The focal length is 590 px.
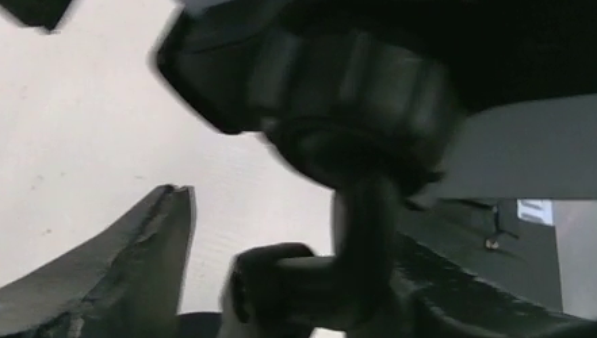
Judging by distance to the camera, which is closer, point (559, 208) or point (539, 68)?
point (539, 68)

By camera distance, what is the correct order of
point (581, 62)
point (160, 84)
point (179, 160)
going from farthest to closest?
point (160, 84) → point (179, 160) → point (581, 62)

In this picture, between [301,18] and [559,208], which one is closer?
[301,18]

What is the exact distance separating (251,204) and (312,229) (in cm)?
4.8

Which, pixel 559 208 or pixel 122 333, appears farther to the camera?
pixel 559 208

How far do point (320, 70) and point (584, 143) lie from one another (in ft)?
0.18

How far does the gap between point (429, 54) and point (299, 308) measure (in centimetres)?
4.9

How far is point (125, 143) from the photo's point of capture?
1.430 ft

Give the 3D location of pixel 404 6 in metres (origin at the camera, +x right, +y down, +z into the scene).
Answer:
(0.015, -0.023, 0.081)

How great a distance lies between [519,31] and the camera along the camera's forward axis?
0.263 ft

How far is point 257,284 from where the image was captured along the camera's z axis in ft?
0.35

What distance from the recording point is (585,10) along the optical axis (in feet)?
0.25

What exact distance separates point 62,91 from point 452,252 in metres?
0.32

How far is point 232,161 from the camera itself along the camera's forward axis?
44.6 centimetres

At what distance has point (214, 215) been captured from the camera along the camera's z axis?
1.385 feet

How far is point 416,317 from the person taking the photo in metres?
0.07

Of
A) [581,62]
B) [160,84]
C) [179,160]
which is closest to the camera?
[581,62]

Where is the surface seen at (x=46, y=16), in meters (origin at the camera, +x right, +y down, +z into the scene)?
(-0.042, -0.025, 0.094)

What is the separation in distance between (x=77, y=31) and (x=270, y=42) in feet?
1.45

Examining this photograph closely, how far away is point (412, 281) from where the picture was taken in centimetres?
8.8

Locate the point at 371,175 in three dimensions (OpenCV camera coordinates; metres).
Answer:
(0.011, 0.001, 0.089)

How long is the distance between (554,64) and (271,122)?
0.134 ft

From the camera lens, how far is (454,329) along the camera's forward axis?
0.212 ft
